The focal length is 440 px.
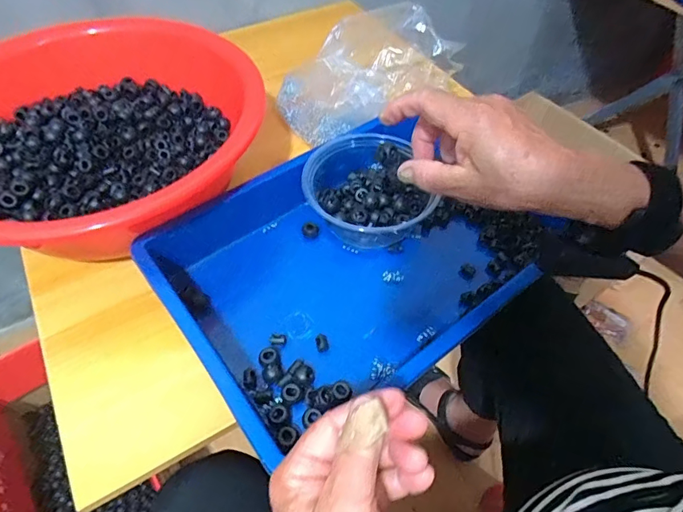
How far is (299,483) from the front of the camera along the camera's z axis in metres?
0.23

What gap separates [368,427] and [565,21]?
1.35m

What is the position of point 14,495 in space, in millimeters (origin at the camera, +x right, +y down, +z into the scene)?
(-473, 347, 633)

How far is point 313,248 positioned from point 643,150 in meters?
1.36

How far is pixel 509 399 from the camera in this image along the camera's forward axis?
503 millimetres

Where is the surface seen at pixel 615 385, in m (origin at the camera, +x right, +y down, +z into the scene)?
(0.288, 0.136, 0.460)

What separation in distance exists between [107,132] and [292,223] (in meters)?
0.24

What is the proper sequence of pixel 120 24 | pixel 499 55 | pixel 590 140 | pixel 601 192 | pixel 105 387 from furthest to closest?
pixel 499 55, pixel 590 140, pixel 120 24, pixel 105 387, pixel 601 192

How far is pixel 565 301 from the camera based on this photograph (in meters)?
0.49

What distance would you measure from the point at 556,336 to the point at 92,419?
467mm

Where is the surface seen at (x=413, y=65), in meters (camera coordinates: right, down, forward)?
(0.091, -0.241, 0.553)

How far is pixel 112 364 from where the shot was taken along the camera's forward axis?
15.13 inches

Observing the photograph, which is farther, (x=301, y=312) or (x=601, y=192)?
(x=301, y=312)

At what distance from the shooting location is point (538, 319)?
500 mm

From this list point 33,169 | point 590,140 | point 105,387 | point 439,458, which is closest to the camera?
point 105,387

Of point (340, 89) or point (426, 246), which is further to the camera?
point (340, 89)

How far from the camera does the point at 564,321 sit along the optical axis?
48.8 cm

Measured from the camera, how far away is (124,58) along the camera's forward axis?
52.7 centimetres

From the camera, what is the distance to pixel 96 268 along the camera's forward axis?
0.44 metres

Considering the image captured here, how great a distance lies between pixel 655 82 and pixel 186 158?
114.3cm

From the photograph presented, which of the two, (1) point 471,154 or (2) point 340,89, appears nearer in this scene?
(1) point 471,154

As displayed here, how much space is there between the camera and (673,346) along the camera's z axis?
916 mm

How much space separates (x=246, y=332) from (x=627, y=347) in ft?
2.92
